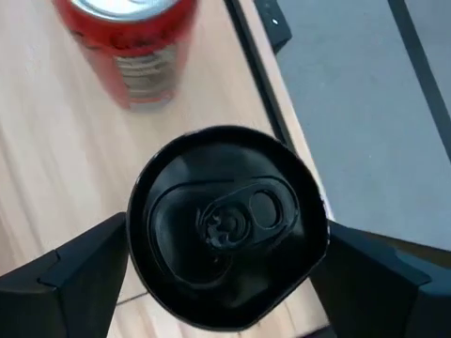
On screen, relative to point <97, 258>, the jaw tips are higher.
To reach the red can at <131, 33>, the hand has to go left.
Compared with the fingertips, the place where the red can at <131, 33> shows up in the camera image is higher.
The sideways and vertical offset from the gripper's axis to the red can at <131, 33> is 33 millimetres left and 65 millimetres up.
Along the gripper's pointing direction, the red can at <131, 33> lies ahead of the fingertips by 37 millimetres.
